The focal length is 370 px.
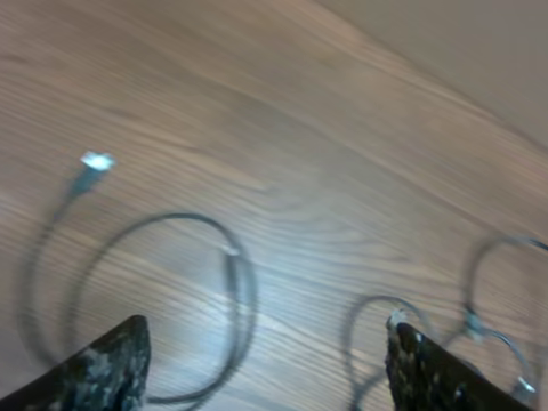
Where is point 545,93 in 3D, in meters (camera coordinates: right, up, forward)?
(0.346, 0.144, 0.469)

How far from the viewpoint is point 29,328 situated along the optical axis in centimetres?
30.2

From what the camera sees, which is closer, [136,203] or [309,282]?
[136,203]

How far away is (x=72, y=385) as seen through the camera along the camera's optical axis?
0.060m

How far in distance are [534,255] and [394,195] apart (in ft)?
0.735

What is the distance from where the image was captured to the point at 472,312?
43.9cm

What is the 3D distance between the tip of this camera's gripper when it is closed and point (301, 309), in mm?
291

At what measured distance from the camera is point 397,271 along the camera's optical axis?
0.421m

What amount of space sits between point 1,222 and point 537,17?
56.4 centimetres

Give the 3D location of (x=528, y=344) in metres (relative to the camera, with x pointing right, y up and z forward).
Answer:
(0.314, -0.172, 0.453)

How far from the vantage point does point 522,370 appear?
0.442 metres

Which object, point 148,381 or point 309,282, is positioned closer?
point 148,381

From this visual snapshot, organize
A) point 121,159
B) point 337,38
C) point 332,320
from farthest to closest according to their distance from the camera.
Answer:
point 337,38 → point 332,320 → point 121,159

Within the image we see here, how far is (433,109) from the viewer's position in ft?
1.624

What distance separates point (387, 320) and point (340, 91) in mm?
272

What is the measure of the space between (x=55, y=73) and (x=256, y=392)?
359 mm

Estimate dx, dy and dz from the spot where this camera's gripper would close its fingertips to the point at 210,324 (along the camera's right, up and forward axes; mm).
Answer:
(-58, -78, 251)

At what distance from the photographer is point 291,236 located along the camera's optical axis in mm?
391

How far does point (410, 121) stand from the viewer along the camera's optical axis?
0.478m

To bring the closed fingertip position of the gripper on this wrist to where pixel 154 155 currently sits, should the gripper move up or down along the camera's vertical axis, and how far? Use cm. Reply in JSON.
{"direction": "up", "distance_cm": 8.3}

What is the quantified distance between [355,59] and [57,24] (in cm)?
33.7

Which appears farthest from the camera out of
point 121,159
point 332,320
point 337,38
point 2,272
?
point 337,38

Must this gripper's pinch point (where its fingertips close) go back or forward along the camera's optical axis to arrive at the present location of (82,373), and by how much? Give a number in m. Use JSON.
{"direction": "back", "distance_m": 0.031}

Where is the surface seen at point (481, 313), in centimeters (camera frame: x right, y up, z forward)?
(24.9, -13.0, 44.3)

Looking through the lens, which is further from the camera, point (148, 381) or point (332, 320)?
point (332, 320)

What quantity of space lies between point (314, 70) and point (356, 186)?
0.496 ft

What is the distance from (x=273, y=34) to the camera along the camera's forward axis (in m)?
0.444
